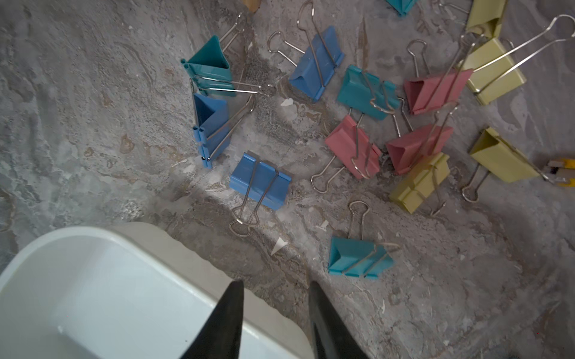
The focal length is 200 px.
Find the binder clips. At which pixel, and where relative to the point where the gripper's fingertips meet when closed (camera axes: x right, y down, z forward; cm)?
(260, 180), offset (-1.5, -4.8, 8.5)

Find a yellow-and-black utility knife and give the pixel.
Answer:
[559,171]

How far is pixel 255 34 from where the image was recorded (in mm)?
195

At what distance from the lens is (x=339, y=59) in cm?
19.4

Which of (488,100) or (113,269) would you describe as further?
(488,100)

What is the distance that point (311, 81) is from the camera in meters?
0.183

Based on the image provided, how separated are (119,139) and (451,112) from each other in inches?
13.18

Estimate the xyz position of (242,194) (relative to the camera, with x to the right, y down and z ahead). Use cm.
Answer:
(-3.3, 1.5, 19.6)

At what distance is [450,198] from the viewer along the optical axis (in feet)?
0.701

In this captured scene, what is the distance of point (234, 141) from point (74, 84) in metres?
0.152

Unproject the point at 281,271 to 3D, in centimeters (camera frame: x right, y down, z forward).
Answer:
(0.5, 8.7, 20.0)

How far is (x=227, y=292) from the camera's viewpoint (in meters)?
0.084

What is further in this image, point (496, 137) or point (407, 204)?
point (496, 137)

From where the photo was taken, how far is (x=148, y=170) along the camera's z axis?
0.618 feet

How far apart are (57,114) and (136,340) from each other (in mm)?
206

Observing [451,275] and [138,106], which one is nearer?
[138,106]

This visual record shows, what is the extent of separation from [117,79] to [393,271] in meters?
0.323

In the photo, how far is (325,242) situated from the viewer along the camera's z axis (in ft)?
0.667

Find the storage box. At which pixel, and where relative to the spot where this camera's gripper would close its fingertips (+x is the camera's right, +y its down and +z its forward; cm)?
[93, 295], offset (-16.5, 4.9, 8.5)

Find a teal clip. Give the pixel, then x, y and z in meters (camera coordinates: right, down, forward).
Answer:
(358, 258), at (0.073, 0.068, 0.180)

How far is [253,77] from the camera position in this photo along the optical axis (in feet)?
0.643
